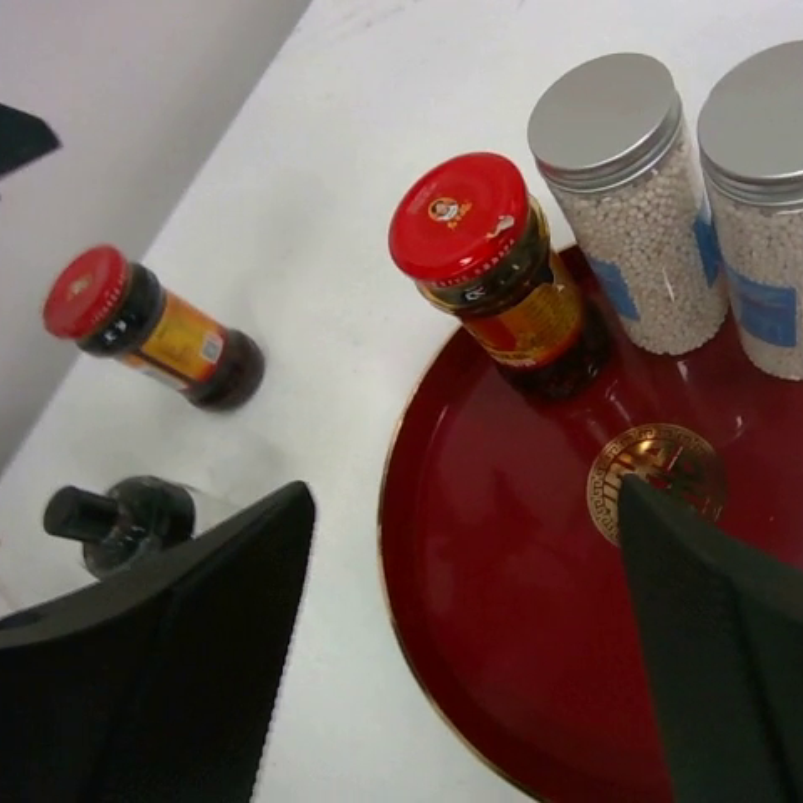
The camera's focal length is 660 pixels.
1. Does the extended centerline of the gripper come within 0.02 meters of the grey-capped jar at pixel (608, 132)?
no
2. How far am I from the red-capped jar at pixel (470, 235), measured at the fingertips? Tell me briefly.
0.149 meters away.
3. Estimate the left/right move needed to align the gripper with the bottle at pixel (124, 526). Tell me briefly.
Maybe 0.176 meters left.
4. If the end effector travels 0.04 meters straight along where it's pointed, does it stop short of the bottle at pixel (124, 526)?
yes
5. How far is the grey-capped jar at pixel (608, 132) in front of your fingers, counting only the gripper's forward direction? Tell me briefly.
Approximately 0.150 meters.
